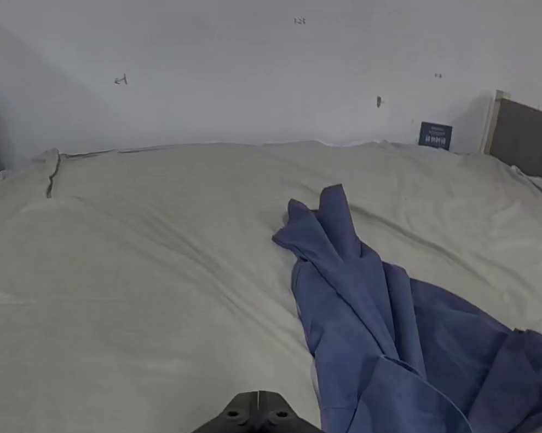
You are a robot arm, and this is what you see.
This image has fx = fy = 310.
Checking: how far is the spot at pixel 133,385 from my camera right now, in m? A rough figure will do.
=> 0.27
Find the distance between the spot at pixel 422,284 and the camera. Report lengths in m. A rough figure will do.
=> 0.43
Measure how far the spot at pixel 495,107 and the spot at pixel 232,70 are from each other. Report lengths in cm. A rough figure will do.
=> 117
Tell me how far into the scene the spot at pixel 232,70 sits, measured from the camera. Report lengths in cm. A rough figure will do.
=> 105
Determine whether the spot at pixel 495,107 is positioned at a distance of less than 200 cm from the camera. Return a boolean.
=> true
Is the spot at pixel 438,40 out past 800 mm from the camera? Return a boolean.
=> true
